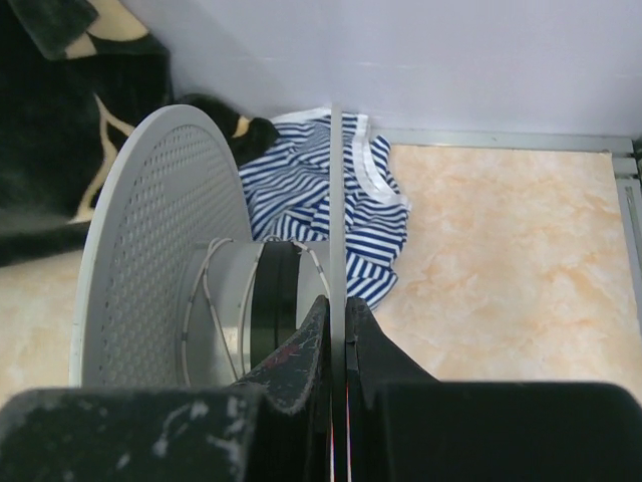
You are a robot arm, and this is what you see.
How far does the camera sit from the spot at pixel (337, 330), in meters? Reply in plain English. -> In camera coordinates, the spot at pixel (337, 330) has a depth of 0.115 m.
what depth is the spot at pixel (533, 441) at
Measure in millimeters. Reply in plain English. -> In camera coordinates, the spot at pixel (533, 441) has a depth of 30 mm.
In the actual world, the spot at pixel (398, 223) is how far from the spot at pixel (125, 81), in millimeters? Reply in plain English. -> Between the spot at pixel (398, 223) and the spot at pixel (125, 81), the distance is 312 mm.
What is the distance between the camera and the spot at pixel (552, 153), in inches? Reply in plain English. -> In camera coordinates, the spot at pixel (552, 153) has a depth of 19.8 in.
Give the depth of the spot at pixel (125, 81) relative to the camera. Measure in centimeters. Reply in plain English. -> Along the camera's viewing axis, the spot at pixel (125, 81) is 45.4 cm out.
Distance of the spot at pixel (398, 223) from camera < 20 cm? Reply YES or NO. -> NO.
